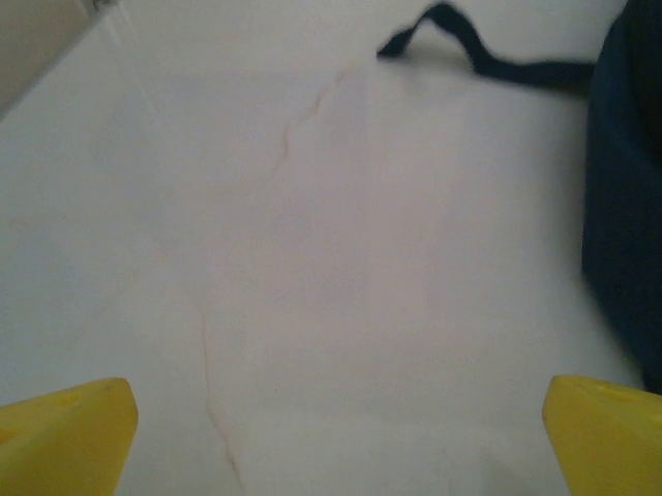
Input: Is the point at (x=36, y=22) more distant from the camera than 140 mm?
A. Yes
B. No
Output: A
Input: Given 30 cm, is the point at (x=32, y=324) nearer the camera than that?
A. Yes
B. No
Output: A
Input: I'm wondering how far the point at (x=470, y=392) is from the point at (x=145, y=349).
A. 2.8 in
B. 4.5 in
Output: B
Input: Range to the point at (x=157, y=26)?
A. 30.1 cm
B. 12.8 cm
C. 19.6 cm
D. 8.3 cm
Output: A
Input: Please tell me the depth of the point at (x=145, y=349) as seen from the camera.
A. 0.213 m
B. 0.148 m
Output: B
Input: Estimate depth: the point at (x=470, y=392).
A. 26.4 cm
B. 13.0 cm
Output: B
